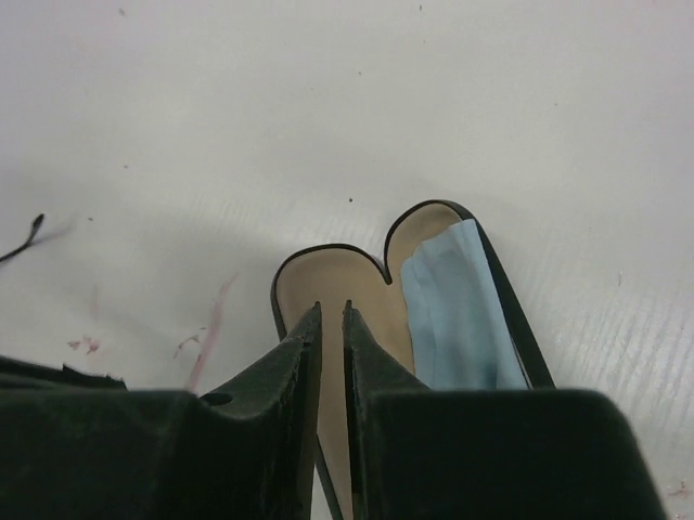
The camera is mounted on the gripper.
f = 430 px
**Question:** Find the distance between the surface at (419, 73) and the camera.
(a) 23 centimetres (b) 174 centimetres (c) 89 centimetres (d) 46 centimetres
**Answer:** a

**Question:** What's the spatial distance between the surface at (419, 73) and the surface at (548, 425)?
(a) 13 centimetres (b) 41 centimetres (c) 73 centimetres (d) 23 centimetres
**Answer:** d

**Question:** Which object has the greater depth, the surface at (548, 425) or the surface at (133, 28)?
(a) the surface at (133, 28) (b) the surface at (548, 425)
**Answer:** a

**Question:** Estimate how far from the lens the surface at (308, 239) is.
(a) 11 centimetres (b) 51 centimetres (c) 107 centimetres (d) 24 centimetres
**Answer:** d

